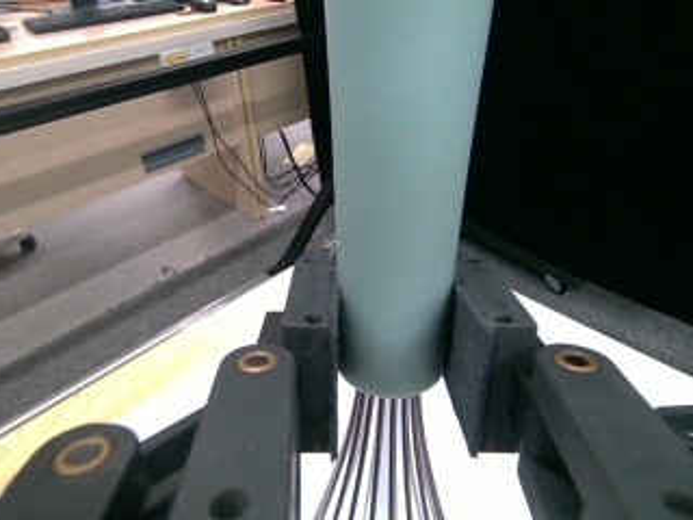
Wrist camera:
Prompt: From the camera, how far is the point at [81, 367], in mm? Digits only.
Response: 1281

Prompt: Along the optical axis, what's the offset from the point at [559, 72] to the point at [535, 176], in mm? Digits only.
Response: 193

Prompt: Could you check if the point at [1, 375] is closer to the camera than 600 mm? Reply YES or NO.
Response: NO

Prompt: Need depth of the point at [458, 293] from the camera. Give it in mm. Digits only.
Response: 91

